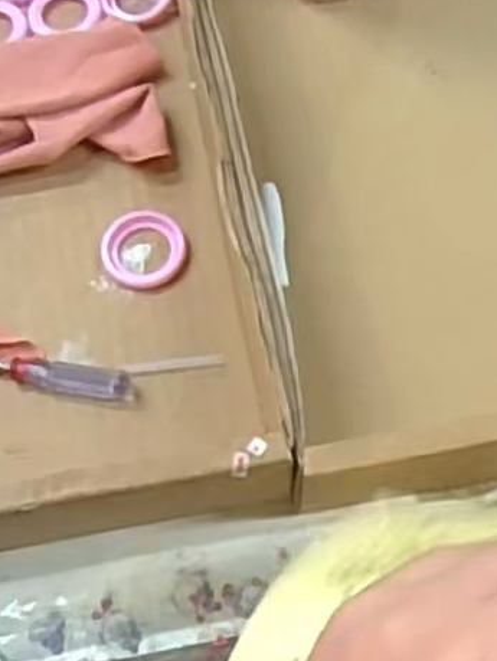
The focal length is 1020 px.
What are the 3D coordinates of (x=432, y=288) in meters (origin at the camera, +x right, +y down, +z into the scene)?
(0.081, -0.018, 0.450)

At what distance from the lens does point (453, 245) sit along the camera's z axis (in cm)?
45.9

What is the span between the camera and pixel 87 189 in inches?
18.49

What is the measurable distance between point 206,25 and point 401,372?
174mm

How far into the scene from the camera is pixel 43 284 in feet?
1.462

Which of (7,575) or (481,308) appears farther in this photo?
(481,308)

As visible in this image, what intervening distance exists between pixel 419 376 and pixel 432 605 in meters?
0.234

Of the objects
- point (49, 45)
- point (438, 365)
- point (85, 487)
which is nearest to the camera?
point (85, 487)

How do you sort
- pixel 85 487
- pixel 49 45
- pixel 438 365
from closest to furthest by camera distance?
1. pixel 85 487
2. pixel 438 365
3. pixel 49 45

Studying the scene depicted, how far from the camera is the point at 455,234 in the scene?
1.516 feet

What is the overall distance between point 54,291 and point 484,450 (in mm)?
195

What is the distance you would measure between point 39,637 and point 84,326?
128 millimetres

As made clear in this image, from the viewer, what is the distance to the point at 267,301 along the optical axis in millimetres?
389

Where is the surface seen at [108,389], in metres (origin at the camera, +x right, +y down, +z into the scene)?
(-0.058, 0.024, 0.419)

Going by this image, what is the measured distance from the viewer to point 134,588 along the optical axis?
0.399 meters

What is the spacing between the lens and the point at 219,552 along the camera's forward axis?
15.94 inches

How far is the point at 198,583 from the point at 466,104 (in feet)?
0.840

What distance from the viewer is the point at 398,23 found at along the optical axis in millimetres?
507

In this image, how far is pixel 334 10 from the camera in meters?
0.509

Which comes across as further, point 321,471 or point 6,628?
point 6,628

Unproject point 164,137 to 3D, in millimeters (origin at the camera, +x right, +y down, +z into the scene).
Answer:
(-38, -89, 464)

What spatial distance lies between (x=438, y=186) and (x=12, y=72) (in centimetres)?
21.0

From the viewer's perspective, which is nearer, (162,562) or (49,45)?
(162,562)
